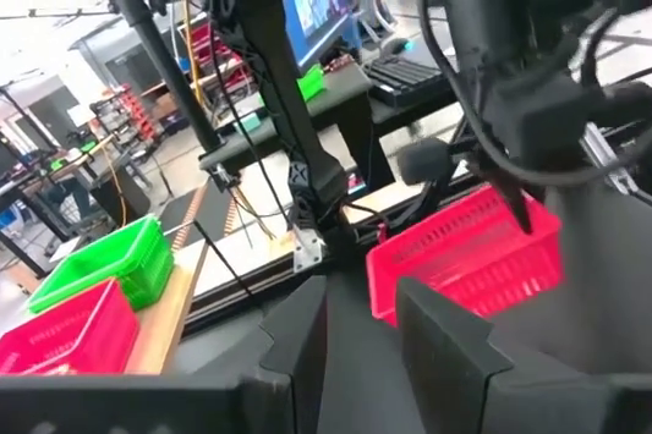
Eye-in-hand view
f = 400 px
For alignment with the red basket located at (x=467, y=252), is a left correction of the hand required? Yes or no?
no

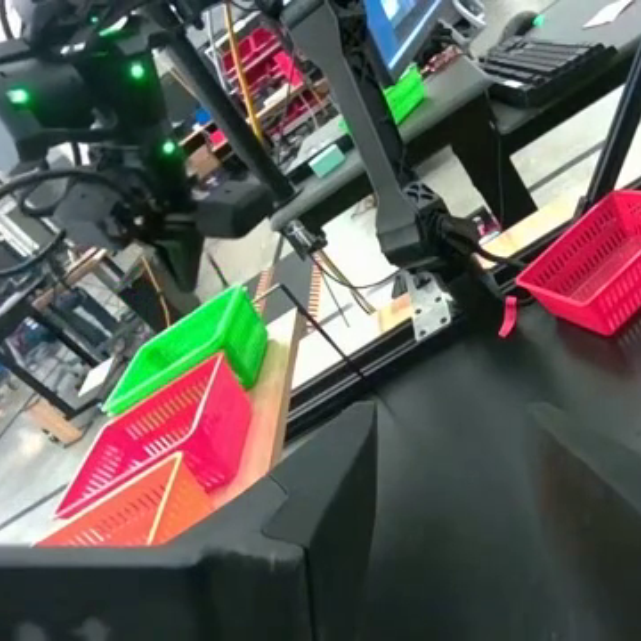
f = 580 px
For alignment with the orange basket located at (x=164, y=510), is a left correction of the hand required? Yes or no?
yes

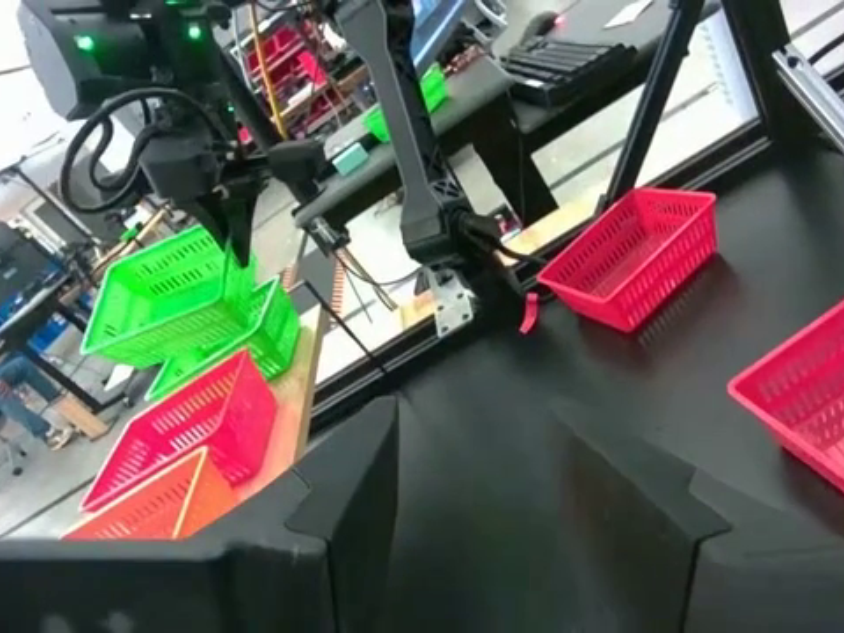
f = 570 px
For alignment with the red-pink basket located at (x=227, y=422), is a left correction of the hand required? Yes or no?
yes

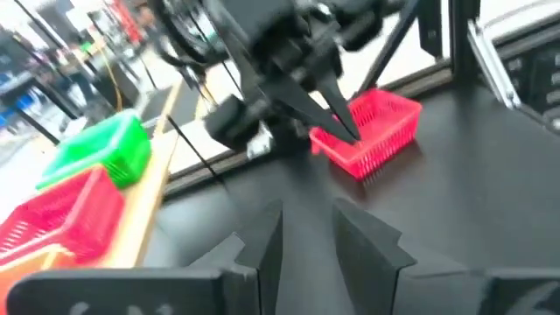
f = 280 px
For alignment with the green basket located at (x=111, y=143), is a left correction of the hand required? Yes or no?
yes

